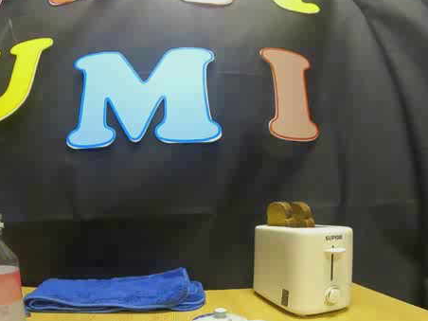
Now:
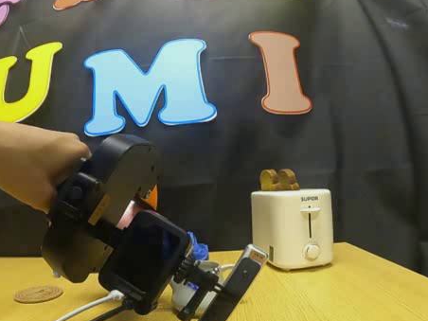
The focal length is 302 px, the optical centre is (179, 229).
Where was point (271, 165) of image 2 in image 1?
[277, 196]
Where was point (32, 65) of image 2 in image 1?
[16, 61]
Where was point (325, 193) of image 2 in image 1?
[347, 232]
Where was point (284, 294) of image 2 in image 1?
out of view
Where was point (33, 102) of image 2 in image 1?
[11, 103]
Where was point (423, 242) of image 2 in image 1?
[427, 280]
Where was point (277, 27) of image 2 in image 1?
[289, 46]
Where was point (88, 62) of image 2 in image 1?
[80, 64]
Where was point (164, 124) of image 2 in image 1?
[160, 141]
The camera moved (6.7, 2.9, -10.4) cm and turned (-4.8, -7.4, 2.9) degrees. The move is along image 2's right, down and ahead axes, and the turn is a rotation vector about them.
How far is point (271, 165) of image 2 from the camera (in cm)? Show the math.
In image 1: (277, 196)
Lens distortion: too large to triangulate
Depth ≈ 74.3 cm
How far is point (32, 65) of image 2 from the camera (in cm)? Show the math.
In image 1: (16, 61)
Lens distortion: too large to triangulate
Depth ≈ 71.9 cm
